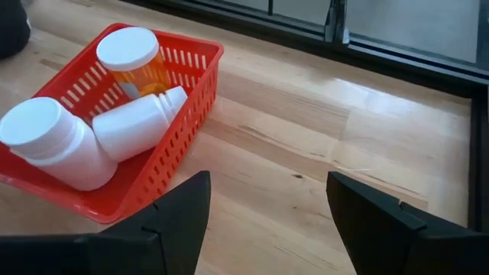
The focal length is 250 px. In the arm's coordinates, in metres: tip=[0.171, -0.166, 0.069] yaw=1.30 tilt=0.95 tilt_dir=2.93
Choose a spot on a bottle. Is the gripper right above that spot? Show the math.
Bottle: pixel (48, 136)
Where the gripper would land: (274, 227)
Offset right in the picture: about -0.130 m
Offset up in the picture: about 0.034 m
Picture right, in the arm's axes = (cos(yaw), sin(yaw)) = (cos(1.30), sin(1.30)) = (0.267, 0.964)
Picture up, in the arm's axes = (-sin(yaw), cos(yaw)) = (-0.964, 0.267)
Move = offset right * picture right + offset up * picture up = -0.130 * (0.267, 0.964) + 0.034 * (-0.964, 0.267) = (-0.067, -0.116) m
Goal = tip + move = (0.171, -0.166) + (-0.067, -0.116) = (0.104, -0.282) m
Distance to move = sqrt((-0.067)^2 + (-0.116)^2) = 0.134 m
Lined up (within 0.02 m)? 0.134 >= 0.02, so no
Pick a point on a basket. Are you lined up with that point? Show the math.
Basket: pixel (84, 87)
Where the gripper would land: (274, 227)
Offset right in the picture: about -0.149 m
Offset up in the picture: about 0.100 m
Picture right, in the arm's axes = (cos(yaw), sin(yaw)) = (cos(1.30), sin(1.30)) = (0.267, 0.964)
Picture up, in the arm's axes = (-sin(yaw), cos(yaw)) = (-0.964, 0.267)
Move = offset right * picture right + offset up * picture up = -0.149 * (0.267, 0.964) + 0.100 * (-0.964, 0.267) = (-0.136, -0.117) m
Goal = tip + move = (0.171, -0.166) + (-0.136, -0.117) = (0.035, -0.283) m
Distance to move = sqrt((-0.136)^2 + (-0.117)^2) = 0.179 m
Lined up (within 0.02 m)? 0.179 >= 0.02, so no
